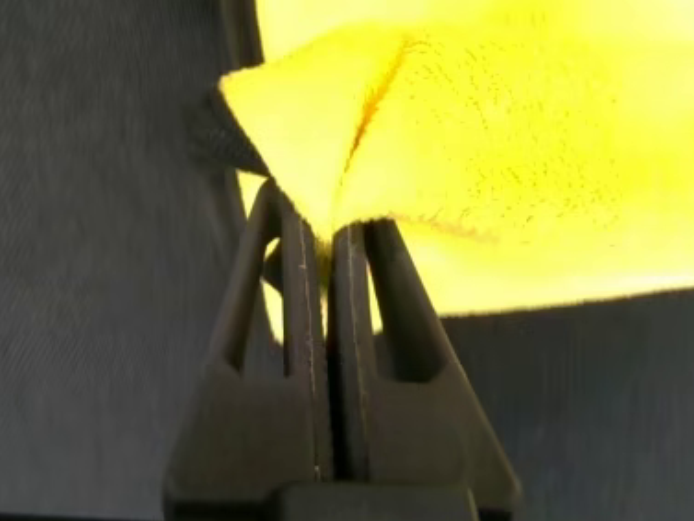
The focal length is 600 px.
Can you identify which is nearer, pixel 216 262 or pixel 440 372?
pixel 440 372

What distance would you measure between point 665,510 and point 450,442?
19.4 centimetres

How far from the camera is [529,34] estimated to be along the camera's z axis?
0.557ft

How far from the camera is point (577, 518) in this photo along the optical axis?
9.25 inches

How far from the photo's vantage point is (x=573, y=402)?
0.216 m

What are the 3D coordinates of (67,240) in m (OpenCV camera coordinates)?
(-0.085, -0.006, 0.171)

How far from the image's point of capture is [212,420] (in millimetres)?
83

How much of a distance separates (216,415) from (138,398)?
4.89 inches

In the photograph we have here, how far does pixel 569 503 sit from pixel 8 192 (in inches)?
8.73

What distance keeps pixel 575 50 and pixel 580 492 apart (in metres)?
0.155

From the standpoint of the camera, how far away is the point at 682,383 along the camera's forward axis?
21.8 centimetres

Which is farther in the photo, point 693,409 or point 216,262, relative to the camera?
point 693,409

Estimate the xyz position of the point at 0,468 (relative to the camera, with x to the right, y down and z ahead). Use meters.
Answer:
(-0.123, 0.075, 0.197)

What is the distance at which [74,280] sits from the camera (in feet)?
0.577

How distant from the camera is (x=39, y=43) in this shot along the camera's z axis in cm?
15.2

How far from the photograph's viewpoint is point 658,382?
0.712ft

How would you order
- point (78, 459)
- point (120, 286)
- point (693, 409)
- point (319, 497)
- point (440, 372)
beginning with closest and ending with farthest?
point (319, 497) → point (440, 372) → point (120, 286) → point (78, 459) → point (693, 409)
